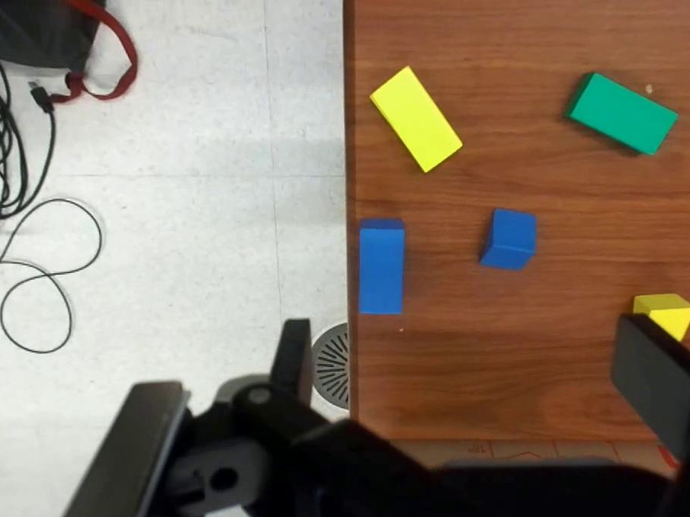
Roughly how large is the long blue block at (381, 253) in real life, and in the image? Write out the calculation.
True size ≈ 6.2 cm
Edges: (381, 314), (382, 219)
Size in the image = sqrt((382 - 381)^2 + (314 - 219)^2) = 95 px
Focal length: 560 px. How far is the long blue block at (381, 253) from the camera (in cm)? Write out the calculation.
Depth = focal length * true size / size in the image = 560 * 6.2 / 95 = 36.5 cm
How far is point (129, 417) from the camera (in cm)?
10.4
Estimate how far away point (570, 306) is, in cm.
39.6
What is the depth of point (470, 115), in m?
0.357
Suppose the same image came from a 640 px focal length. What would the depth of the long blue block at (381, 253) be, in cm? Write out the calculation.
Depth = focal length * true size / size in the image = 640 * 6.2 / 95 = 41.8 cm
